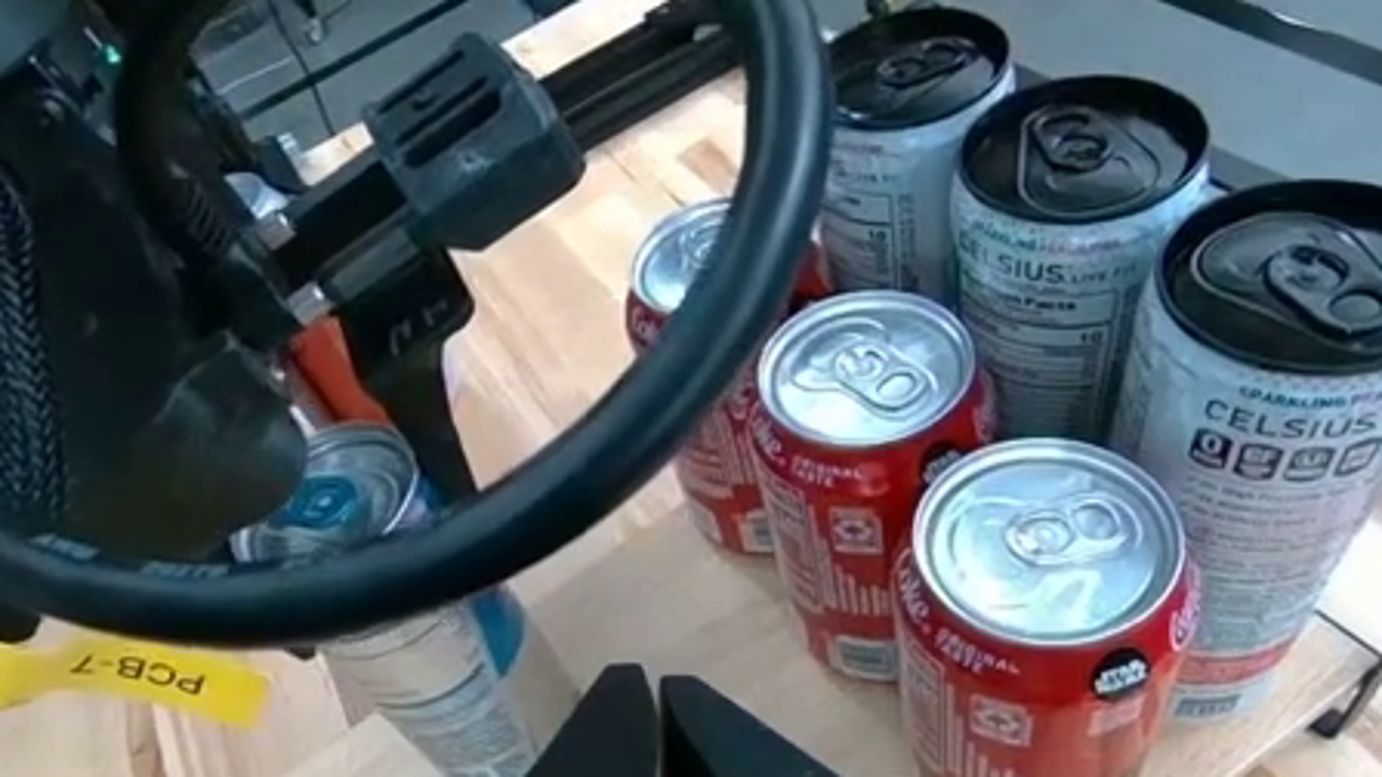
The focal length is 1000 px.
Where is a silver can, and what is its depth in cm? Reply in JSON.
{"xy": [1312, 300], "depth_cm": 19.4}
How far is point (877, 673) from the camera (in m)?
0.327
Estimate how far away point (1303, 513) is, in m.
0.214
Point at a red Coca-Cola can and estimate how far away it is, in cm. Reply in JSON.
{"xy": [1044, 565], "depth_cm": 21.4}
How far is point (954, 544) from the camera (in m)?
0.224
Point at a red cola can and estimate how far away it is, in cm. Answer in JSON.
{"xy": [874, 411], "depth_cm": 25.1}
